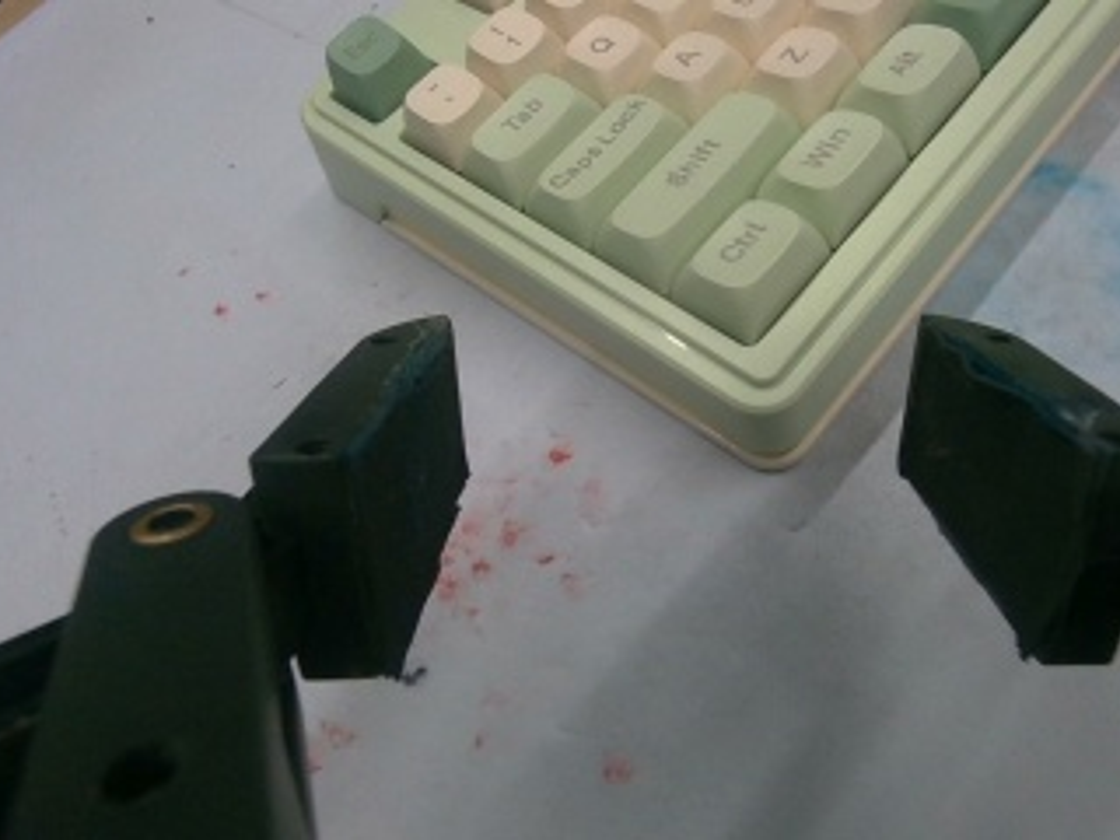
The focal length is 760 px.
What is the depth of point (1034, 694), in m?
0.110
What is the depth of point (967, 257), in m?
0.146
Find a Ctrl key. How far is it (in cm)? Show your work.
Pixel: (764, 253)
Opposite edges: (710, 320), (795, 214)
Size in the image = √((795 - 710)² + (320 - 214)²) = 136 px
Actual size ≈ 2.2 cm
Distance = focal length × actual size / size in the image = 760 × 2.2 / 136 = 12.3 cm
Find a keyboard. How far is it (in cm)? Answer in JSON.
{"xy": [712, 176], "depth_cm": 13.2}
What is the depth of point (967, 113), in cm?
13.4
